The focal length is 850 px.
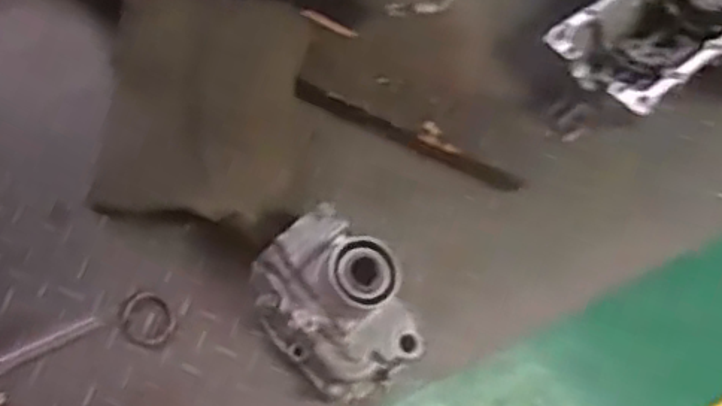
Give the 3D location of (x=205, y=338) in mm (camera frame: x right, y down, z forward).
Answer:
(-155, 134, 844)

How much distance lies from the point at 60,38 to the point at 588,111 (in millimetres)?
578

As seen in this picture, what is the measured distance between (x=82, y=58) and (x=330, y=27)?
268 mm

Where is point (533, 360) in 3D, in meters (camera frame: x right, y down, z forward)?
(0.308, 0.289, 1.699)

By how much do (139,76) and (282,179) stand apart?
18.5cm

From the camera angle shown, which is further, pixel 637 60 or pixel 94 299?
pixel 637 60

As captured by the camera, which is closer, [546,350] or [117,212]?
[117,212]

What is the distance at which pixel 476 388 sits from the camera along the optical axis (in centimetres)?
166.7

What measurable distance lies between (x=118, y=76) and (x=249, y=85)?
140 mm

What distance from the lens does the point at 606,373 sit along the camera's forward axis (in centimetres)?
169.6

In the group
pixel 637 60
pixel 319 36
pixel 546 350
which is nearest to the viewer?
pixel 319 36

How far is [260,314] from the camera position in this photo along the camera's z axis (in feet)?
2.81

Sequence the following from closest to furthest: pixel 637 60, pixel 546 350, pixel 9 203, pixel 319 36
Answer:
1. pixel 9 203
2. pixel 319 36
3. pixel 637 60
4. pixel 546 350

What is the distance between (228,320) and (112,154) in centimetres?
20.6

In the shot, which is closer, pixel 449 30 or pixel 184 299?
pixel 184 299

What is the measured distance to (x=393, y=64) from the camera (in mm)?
946

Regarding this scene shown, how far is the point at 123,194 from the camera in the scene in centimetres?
83.9

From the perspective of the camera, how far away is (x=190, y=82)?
863 mm

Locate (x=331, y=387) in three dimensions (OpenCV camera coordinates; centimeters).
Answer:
(-3.1, 17.5, 83.7)

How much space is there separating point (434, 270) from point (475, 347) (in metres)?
0.09

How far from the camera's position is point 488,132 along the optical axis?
0.96 meters

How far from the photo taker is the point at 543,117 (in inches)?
38.69

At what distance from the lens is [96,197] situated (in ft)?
2.75
